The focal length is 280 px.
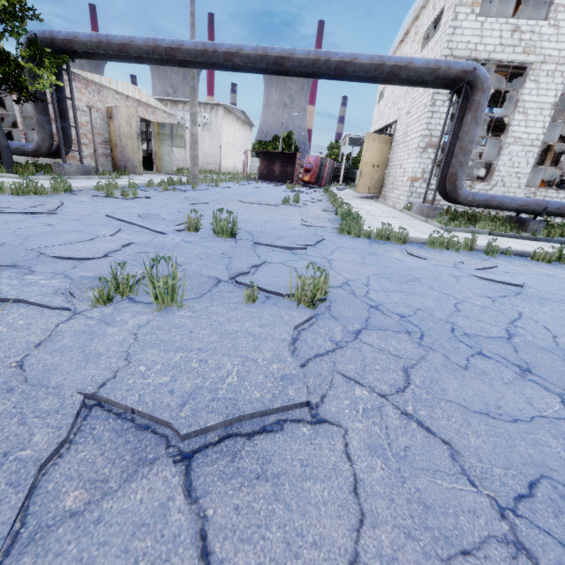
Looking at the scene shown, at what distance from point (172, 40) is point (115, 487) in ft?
44.9

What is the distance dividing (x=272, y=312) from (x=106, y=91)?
2205 centimetres

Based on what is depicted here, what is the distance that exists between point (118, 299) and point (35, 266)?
1.36m

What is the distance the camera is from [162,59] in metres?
11.4

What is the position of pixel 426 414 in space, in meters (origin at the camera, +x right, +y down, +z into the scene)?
(0.85, 0.78, 1.67)

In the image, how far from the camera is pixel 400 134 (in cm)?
1814

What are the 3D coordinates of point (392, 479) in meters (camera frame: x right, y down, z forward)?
(0.50, 0.89, 1.28)

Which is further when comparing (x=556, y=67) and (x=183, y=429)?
(x=556, y=67)

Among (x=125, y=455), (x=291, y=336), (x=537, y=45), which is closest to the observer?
(x=125, y=455)

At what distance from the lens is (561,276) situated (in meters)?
5.12

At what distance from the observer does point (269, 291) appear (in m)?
3.02

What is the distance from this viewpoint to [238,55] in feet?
33.3

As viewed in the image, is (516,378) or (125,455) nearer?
(125,455)

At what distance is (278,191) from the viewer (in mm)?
19484

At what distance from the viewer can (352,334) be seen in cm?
245

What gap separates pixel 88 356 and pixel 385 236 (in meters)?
6.19

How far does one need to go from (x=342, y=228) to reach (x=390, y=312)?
410 cm

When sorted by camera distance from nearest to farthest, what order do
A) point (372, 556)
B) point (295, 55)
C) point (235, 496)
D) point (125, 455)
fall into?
point (372, 556) → point (235, 496) → point (125, 455) → point (295, 55)

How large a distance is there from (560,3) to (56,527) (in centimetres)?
2083

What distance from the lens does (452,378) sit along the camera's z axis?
2.02 metres

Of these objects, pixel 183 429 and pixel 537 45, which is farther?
pixel 537 45

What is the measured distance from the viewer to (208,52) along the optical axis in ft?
33.6

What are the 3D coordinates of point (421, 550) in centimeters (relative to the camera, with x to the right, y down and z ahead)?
(51, 99, 104)
